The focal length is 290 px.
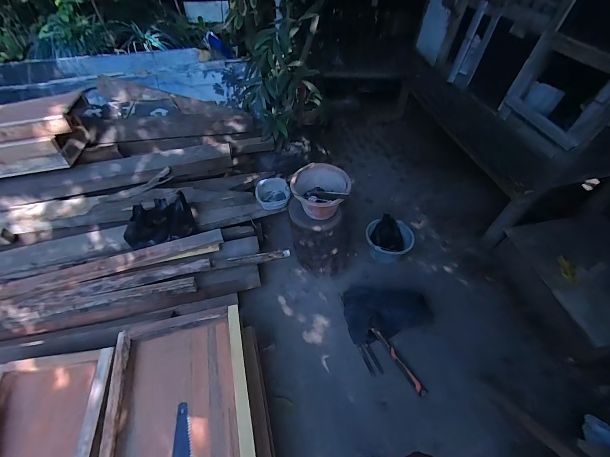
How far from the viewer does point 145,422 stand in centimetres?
85.7

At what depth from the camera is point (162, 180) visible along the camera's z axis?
1.488 metres

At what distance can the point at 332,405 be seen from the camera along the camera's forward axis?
1.191 meters

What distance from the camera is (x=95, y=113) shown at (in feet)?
5.463

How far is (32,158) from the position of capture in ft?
4.212

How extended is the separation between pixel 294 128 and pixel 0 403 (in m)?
1.758

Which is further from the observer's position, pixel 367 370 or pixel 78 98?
pixel 78 98

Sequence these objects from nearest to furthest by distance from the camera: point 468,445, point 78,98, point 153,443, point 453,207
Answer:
point 153,443
point 468,445
point 78,98
point 453,207

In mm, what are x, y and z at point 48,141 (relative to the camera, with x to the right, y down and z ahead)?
(-1097, -375, 1246)

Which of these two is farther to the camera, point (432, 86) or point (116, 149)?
point (432, 86)

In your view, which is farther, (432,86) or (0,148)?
(432,86)

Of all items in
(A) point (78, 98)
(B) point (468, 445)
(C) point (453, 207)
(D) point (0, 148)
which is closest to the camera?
(B) point (468, 445)

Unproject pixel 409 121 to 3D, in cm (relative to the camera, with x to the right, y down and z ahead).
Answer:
(78.1, -80.1, 217.0)

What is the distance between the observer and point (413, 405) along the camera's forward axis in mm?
1154

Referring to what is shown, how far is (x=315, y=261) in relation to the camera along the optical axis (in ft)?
4.695

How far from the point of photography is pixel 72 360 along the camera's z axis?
110.8 cm

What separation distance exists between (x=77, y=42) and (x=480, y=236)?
8.348ft

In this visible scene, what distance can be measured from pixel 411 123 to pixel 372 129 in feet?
1.112

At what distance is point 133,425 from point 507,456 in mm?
1156

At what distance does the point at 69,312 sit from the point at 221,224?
73.3 cm

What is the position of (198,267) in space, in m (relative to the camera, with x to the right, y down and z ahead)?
(-0.491, 0.178, 1.337)

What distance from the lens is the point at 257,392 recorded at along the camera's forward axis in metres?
1.010

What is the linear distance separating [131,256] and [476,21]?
205.4 cm
